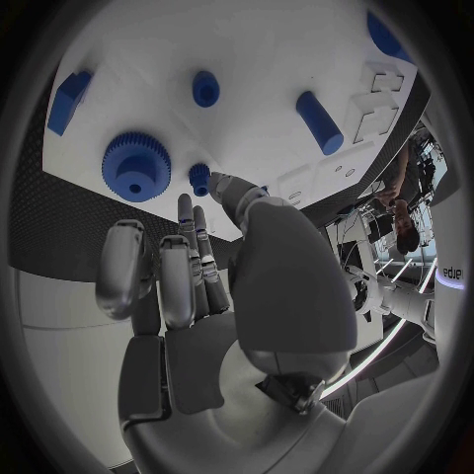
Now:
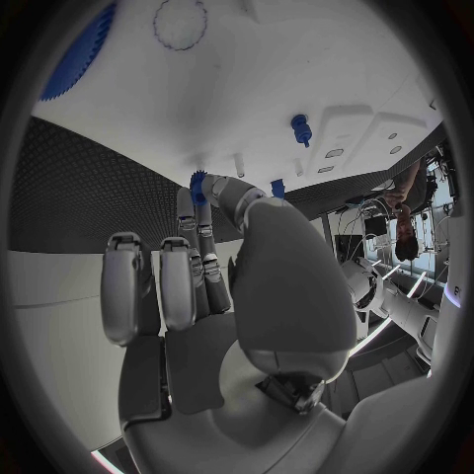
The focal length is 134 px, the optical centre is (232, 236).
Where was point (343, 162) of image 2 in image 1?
[308, 194]
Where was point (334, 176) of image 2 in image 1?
[308, 203]
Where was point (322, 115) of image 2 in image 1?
[277, 180]
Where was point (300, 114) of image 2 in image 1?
[263, 185]
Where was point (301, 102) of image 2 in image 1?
[261, 181]
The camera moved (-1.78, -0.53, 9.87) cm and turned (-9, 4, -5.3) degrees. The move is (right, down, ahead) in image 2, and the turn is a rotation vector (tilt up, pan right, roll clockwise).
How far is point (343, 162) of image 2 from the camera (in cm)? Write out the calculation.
In image 1: (308, 194)
Lens distortion: too large to triangulate
Depth ≈ 15.3 cm
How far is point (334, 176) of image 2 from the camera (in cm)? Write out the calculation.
In image 1: (308, 203)
Lens distortion: too large to triangulate
Depth ≈ 20.3 cm
